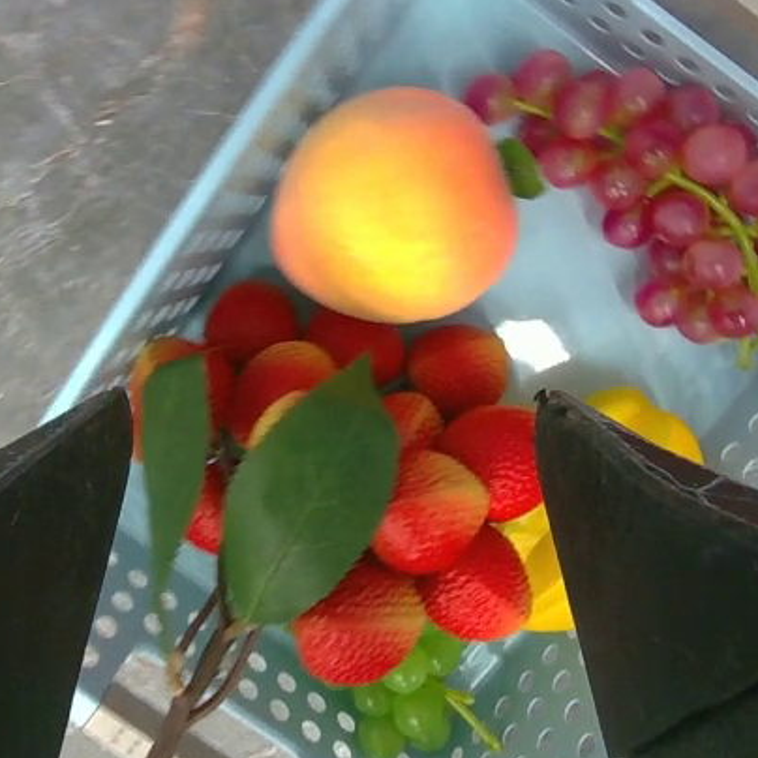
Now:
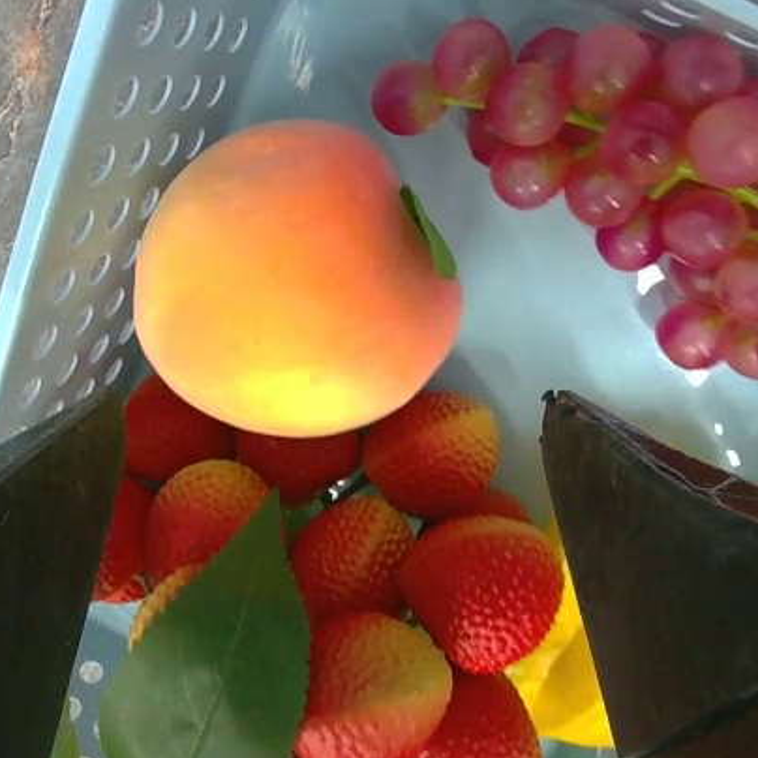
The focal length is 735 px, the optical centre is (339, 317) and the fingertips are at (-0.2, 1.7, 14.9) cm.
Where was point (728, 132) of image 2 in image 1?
[713, 143]
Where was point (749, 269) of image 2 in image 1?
[710, 247]
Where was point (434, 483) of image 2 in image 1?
[465, 383]
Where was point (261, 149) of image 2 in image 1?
[411, 96]
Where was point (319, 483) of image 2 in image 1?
[378, 374]
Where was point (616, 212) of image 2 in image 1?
[623, 199]
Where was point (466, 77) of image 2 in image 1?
[539, 87]
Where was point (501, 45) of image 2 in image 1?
[567, 70]
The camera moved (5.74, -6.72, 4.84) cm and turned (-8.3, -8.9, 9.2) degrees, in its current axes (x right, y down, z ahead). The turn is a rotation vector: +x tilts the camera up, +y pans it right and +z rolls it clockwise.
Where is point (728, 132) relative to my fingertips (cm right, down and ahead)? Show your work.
Match in image 1: (713, 143)
Lens distortion: small
Corrected for the turn = (713, 143) rotated by (8.3, 8.9, -9.2) degrees = (848, -77)
Parallax in y = -77 - 132 = -209 px
Pixels from centre = -77 - 317 = -394 px
Depth = (focal length · move down - pixels from centre · move ahead) / parallax = (735 · (-6.72) - (-394) · 4.84) / (-209) = (-4939.2 - (-1906.96)) / (-209) = -3032.24 / (-209) = 14.5 cm
Right of the camera = (x - centre x) · depth / focal length = (728 - 339) · 14.5 / 735 = 7.7 cm
Down from the camera = (y - centre y) · depth / focal length = (132 - 317) · 14.5 / 735 = -3.6 cm
From the fingertips = (right, down, depth) - fingertips = (7.7, -3.6, 14.5) - (-0.2, 1.7, 14.9) = (7.9, -5.3, -0.4) cm
Would closing now pinch that exact spot? no
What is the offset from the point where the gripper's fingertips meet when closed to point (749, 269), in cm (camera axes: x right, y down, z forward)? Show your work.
Match in image 1: (710, 247)
Lens distortion: small
Corrected for the turn = (710, 247) rotated by (8.3, 8.9, -9.2) degrees = (854, 48)
Parallax in y = 48 - 269 = -221 px
Pixels from centre = 48 - 317 = -269 px
Depth = (focal length · move down - pixels from centre · move ahead) / parallax = (735 · (-6.72) - (-269) · 4.84) / (-221) = (-4939.2 - (-1301.96)) / (-221) = -3637.24 / (-221) = 16.5 cm
Right of the camera = (x - centre x) · depth / focal length = (749 - 339) · 16.5 / 735 = 9.2 cm
Down from the camera = (y - centre y) · depth / focal length = (269 - 317) · 16.5 / 735 = -1.1 cm
From the fingertips = (right, down, depth) - fingertips = (9.2, -1.1, 16.5) - (-0.2, 1.7, 14.9) = (9.4, -2.8, 1.6) cm
Would closing now pinch that exact spot? no
